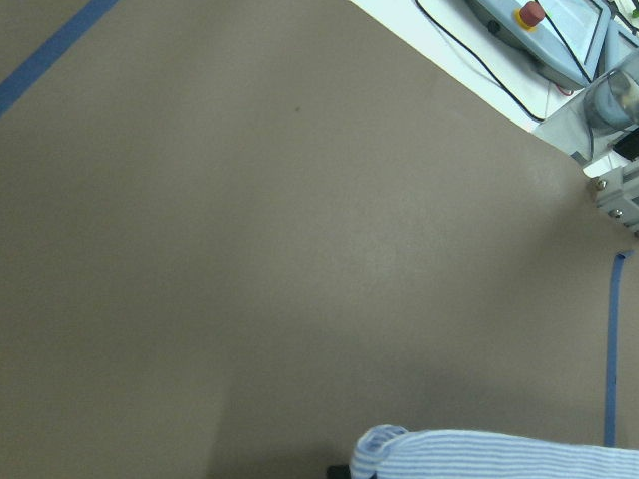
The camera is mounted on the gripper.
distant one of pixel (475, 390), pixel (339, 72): pixel (339, 72)
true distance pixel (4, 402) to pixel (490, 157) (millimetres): 328
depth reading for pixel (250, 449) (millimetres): 206
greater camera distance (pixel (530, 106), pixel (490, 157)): pixel (530, 106)
